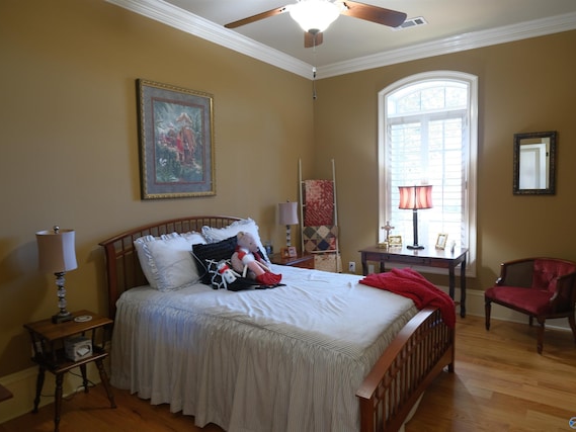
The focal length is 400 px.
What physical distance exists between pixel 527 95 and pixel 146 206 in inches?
149

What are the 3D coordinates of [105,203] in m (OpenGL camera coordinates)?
(-1.40, 0.09, -3.09)

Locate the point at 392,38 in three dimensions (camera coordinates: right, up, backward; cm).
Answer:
(110, 187, -425)

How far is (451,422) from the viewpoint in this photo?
8.21ft

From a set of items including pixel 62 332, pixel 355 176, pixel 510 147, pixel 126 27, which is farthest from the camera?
pixel 355 176

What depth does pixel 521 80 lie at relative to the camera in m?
4.01

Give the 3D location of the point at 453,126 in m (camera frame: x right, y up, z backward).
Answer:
(1.83, 0.99, -4.48)

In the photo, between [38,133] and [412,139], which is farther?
[412,139]

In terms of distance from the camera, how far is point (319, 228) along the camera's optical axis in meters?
5.15

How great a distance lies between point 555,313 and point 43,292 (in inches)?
158

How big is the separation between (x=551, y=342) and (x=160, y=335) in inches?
133

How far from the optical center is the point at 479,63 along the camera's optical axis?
4223mm

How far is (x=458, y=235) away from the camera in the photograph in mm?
4527

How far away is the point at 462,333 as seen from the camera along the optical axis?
12.8 feet

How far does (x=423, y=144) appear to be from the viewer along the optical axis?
4.66 m

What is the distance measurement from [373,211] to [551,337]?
7.32 feet

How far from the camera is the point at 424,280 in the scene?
2.98m

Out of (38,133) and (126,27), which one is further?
(126,27)

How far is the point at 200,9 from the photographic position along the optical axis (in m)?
3.46

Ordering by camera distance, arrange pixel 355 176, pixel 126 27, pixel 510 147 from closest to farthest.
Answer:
pixel 126 27
pixel 510 147
pixel 355 176

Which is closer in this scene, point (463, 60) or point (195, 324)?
point (195, 324)

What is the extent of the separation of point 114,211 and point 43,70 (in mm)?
1091

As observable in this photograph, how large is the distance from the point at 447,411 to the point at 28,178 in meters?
3.15
